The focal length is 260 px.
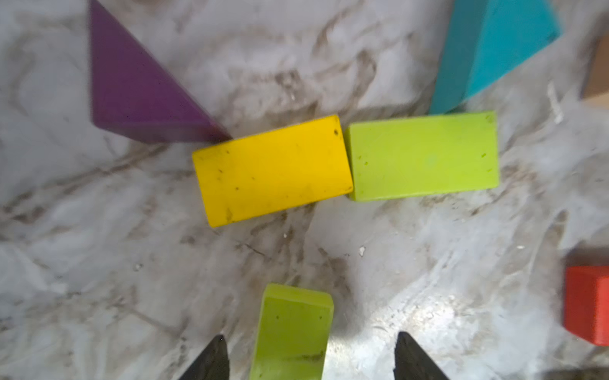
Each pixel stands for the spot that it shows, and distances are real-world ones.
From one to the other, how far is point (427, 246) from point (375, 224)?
0.03 m

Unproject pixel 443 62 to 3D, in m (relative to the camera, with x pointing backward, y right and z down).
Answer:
(-0.113, 0.061, -0.051)

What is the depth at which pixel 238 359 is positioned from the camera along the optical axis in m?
0.12

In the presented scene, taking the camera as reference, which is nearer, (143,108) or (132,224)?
(143,108)

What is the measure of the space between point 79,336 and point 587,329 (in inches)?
8.97

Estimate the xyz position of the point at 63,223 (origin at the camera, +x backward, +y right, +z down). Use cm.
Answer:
(-11.7, -10.7, 1.4)

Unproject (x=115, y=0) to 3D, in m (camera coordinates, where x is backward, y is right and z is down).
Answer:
(-0.117, -0.081, -0.076)

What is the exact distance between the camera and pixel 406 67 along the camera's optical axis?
11.8 centimetres

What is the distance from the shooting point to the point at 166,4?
0.12 m

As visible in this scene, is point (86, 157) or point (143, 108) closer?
point (143, 108)

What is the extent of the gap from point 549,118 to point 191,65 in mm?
165

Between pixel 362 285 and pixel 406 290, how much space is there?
0.069 feet

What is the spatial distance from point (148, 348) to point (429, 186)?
0.14 metres

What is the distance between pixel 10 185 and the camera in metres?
0.12

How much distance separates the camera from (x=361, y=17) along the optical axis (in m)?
0.12

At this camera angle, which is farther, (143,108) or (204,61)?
(204,61)

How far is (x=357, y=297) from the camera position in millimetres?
119

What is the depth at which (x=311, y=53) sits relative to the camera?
0.385 ft

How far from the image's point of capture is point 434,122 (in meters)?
0.10

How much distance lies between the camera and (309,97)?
118mm

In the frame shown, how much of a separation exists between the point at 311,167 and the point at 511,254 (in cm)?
10.4
